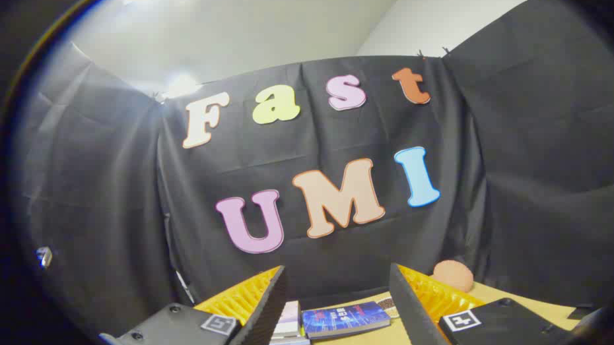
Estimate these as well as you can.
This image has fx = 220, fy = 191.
Query: The spot at [463, 303] — depth?
Result: 6.8 centimeters.
Query: How far from the camera would you say the spot at [206, 45] is?
Result: 187.4 centimeters.
Query: How far is the spot at [320, 192] to the spot at [206, 45]?
Result: 237.8 centimeters.
